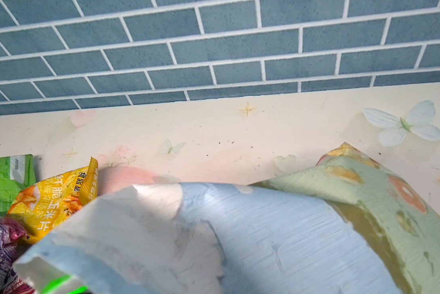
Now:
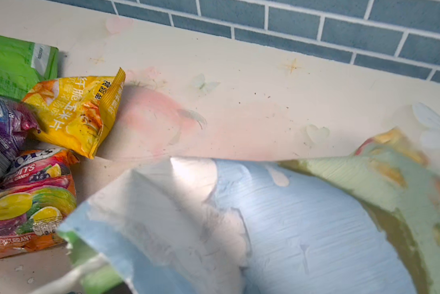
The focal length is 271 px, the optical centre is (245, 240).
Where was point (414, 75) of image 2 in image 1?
[358, 85]
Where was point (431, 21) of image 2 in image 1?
[357, 39]
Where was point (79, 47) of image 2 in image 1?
[51, 147]
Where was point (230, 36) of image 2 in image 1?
[185, 99]
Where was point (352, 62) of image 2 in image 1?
[300, 90]
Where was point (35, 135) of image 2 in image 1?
[25, 241]
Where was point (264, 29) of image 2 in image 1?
[213, 84]
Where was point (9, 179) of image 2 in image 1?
[8, 290]
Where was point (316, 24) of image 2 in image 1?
[258, 68]
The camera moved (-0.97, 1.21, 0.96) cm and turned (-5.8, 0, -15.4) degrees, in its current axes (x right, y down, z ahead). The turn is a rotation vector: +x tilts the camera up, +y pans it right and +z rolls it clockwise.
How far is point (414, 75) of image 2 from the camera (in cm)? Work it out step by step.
Same point in image 1: (358, 85)
Lens distortion: small, but non-square pixels can throw off triangulation
Depth by eye: about 43.1 cm
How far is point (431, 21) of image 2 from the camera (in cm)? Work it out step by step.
Same point in image 1: (357, 39)
Lens distortion: small, but non-square pixels can throw off triangulation
Depth by eye: about 36.9 cm
